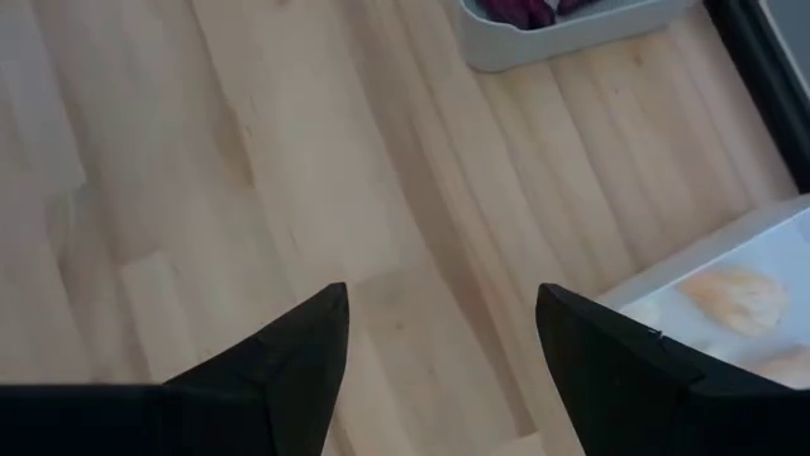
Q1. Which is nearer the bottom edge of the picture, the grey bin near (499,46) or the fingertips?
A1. The fingertips

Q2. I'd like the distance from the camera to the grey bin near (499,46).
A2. 0.283 m

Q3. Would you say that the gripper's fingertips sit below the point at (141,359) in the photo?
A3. No

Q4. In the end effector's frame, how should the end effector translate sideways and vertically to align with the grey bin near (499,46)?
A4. Right by 0.051 m / up by 0.075 m

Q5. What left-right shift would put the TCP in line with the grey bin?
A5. Right by 0.051 m

